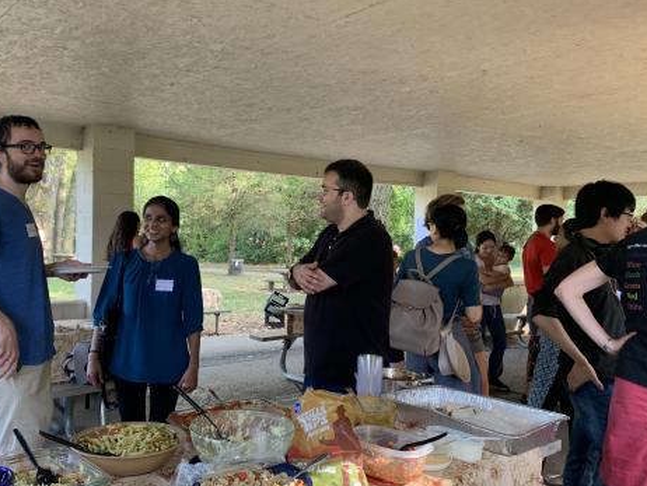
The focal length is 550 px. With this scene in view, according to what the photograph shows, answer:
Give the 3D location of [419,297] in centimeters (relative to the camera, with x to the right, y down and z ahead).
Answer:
(49, 28, 283)

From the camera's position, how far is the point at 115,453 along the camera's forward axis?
4.14ft

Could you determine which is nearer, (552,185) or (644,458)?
(644,458)

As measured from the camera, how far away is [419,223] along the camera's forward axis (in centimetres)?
979

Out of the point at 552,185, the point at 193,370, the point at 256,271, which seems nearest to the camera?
the point at 193,370

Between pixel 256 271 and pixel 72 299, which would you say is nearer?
pixel 72 299

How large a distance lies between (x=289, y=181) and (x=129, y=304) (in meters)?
18.0

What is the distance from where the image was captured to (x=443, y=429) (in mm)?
1579

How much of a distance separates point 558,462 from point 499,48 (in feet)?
8.59

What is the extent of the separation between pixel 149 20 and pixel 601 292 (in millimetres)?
2544

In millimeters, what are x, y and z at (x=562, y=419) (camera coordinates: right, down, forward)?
(733, 544, 1709)

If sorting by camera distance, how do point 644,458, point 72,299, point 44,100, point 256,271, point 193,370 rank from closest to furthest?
point 644,458 < point 193,370 < point 44,100 < point 72,299 < point 256,271

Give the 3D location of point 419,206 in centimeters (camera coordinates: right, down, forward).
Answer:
(166, -63, 971)

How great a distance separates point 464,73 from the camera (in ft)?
12.7

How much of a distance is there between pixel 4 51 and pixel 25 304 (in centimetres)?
250

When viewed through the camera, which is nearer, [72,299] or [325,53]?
[325,53]

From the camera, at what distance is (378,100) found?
4632 millimetres

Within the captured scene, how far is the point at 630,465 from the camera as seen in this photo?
5.54ft

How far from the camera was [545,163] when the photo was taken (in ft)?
27.1

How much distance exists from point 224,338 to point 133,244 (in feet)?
16.8

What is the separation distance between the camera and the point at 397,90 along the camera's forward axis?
4308 mm

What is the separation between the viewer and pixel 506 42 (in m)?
3.23

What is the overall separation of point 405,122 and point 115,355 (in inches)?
157
